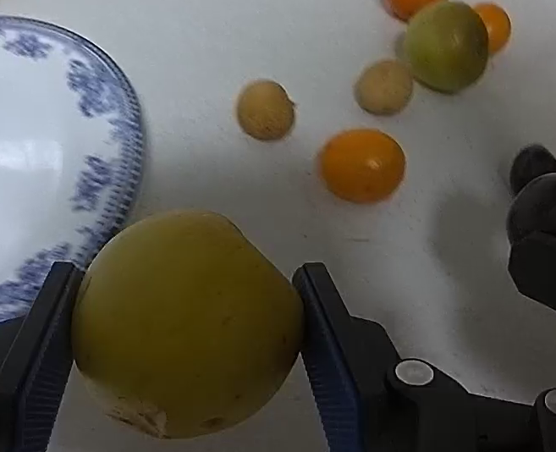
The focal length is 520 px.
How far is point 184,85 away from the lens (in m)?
0.253

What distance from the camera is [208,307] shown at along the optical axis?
94 mm

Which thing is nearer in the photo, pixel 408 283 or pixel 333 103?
pixel 408 283

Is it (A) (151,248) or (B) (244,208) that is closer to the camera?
(A) (151,248)

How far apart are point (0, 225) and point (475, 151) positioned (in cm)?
22.4

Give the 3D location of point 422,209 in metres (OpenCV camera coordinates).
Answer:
(0.065, -0.006, 0.226)

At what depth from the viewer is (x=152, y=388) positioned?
9.1cm

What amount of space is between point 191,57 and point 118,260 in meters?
0.194

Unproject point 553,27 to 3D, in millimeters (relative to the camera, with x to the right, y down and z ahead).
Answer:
(220, -140, 341)

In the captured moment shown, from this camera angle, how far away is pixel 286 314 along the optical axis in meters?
0.104

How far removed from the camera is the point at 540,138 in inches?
10.39

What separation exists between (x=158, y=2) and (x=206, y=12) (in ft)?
0.106

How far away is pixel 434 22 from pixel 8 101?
0.723 ft

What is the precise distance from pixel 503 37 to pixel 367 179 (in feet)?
0.534

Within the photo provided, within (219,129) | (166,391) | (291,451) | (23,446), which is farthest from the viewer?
(219,129)

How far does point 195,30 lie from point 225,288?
0.739 ft

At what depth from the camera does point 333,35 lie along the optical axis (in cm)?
29.2

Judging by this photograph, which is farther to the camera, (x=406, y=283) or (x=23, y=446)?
(x=406, y=283)

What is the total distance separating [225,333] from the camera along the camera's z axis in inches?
3.69

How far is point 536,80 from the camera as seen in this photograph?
0.296m

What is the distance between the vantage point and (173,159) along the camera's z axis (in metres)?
0.225

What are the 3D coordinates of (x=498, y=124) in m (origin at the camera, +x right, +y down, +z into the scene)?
(0.123, -0.050, 0.265)

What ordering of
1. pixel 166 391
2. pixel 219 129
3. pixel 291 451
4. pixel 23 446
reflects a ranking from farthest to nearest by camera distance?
pixel 219 129, pixel 291 451, pixel 166 391, pixel 23 446
